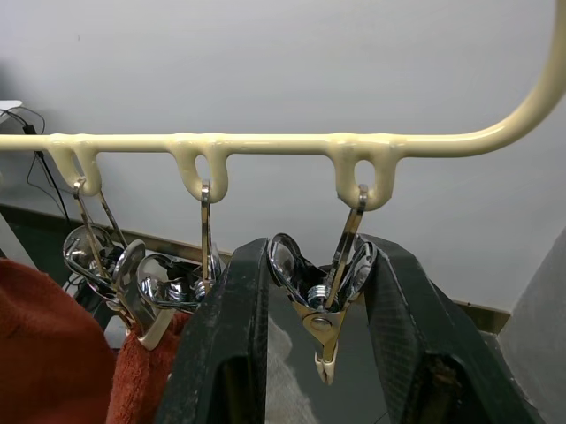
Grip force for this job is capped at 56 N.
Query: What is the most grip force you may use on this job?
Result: 56 N at most
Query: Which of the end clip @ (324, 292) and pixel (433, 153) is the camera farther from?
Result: the end clip @ (324, 292)
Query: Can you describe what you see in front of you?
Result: A cream-coloured rail with loops runs across the view, and shiny metal clips hang from the loops. My two dark gripper fingers are on either side of one of the clips. Reddish-orange fabric is at the lower left, and a pale wall is behind it all.
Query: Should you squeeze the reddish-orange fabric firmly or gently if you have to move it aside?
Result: Gently
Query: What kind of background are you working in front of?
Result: I'm working in front of a plain, pale wall.
